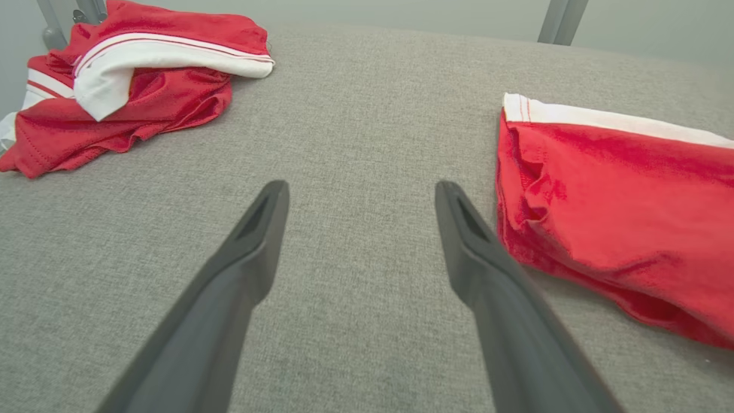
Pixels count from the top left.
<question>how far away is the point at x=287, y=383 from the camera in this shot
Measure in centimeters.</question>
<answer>I'd estimate 16cm.</answer>
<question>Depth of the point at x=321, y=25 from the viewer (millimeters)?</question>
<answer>421mm, roughly.</answer>
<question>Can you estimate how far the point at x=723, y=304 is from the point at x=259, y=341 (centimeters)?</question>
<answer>20cm</answer>
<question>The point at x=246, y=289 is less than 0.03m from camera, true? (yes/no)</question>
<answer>no</answer>
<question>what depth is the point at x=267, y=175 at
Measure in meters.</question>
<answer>About 0.23m from the camera.</answer>
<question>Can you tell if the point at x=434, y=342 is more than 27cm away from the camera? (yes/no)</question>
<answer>no</answer>
